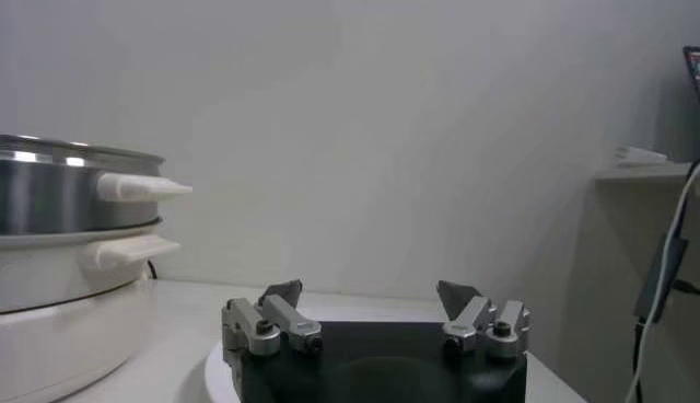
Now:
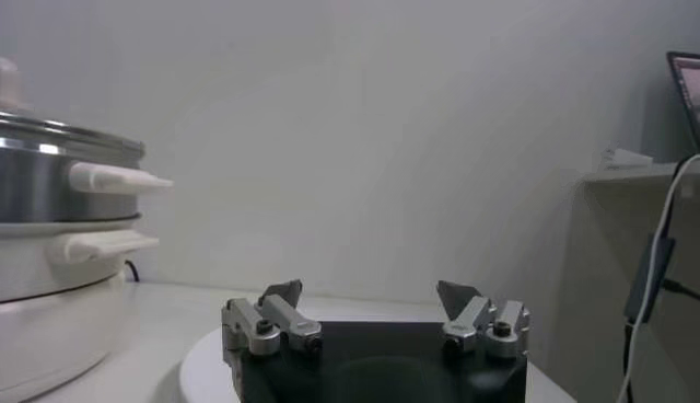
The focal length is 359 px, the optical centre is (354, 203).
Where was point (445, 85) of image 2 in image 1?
[456, 85]
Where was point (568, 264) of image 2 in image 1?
[578, 262]
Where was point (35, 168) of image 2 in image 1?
[63, 180]
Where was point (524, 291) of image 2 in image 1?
[534, 288]
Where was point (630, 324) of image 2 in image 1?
[641, 324]
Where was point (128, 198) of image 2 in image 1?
[150, 204]
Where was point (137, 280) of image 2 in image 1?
[155, 278]
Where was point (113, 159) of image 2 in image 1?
[136, 168]
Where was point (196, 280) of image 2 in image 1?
[212, 278]
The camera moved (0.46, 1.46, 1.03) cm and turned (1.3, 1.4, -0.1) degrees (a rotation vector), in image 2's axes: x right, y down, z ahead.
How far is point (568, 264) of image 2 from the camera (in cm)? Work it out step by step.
Same point in image 1: (578, 262)
Lens distortion: small
Corrected for the turn = (578, 262) rotated by (-1.3, -1.4, 0.1) degrees = (567, 270)
Shift in y = 270 - 264 = 6 px, too small to triangulate
Estimated depth ~ 77.9 cm
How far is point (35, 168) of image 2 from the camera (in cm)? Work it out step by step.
Same point in image 1: (63, 180)
Lens distortion: small
Corrected for the turn = (63, 180) rotated by (-1.3, -1.4, 0.1) degrees = (49, 187)
Shift in y = 187 - 168 = 19 px
Pixels from centre = 187 - 203 = -16 px
Depth = (focal length * move down - pixels from centre * move ahead) / shift = (359 * 1.46 - (-16) * 1.03) / 19 = (524.14 - (-16.48)) / 19 = 540.62 / 19 = 28.5 cm
